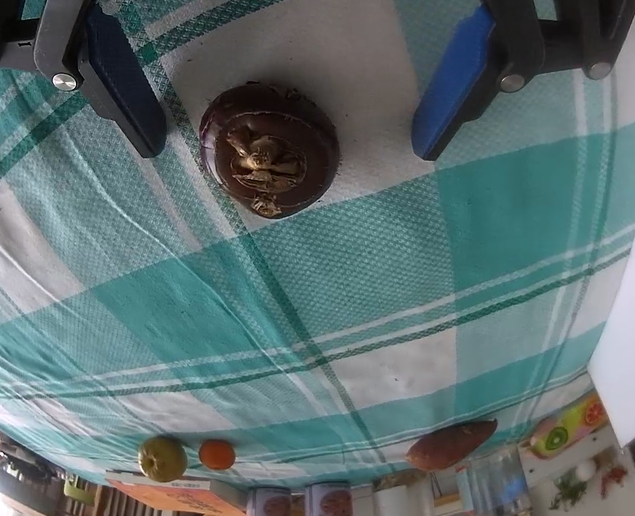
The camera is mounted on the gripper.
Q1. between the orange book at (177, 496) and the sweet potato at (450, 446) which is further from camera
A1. the orange book

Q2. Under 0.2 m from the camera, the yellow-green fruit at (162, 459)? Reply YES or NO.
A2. NO

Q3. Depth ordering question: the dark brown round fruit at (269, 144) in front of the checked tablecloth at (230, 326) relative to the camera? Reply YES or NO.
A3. YES

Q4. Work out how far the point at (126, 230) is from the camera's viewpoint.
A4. around 0.132 m

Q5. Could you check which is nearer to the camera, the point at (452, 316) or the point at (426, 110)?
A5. the point at (426, 110)

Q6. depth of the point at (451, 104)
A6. around 0.082 m

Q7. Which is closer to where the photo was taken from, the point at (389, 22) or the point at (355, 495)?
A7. the point at (389, 22)

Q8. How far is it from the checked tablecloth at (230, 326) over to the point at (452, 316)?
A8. around 0.121 m

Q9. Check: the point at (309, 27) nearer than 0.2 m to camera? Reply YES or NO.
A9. YES

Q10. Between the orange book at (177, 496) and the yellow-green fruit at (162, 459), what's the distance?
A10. around 0.216 m

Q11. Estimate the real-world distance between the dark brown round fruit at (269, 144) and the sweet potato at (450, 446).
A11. around 0.309 m

